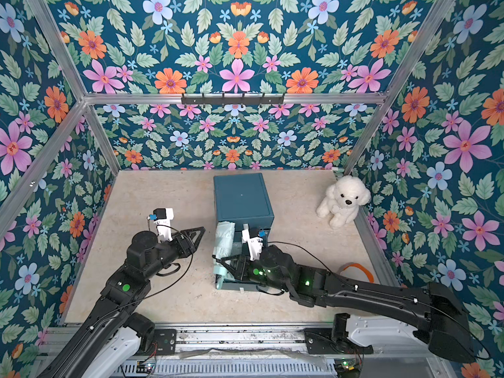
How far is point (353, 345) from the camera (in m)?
0.641
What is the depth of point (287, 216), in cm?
106.2
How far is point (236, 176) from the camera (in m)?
0.902
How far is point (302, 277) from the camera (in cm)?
56.6
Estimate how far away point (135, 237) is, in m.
0.543
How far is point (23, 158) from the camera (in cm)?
69.7
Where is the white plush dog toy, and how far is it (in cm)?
(344, 199), 90.6 cm
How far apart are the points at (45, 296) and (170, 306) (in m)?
0.401
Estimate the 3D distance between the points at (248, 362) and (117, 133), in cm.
101.9
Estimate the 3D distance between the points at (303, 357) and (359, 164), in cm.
88.4
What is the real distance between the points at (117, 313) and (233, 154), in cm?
87.1
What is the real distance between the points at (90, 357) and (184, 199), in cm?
72.3
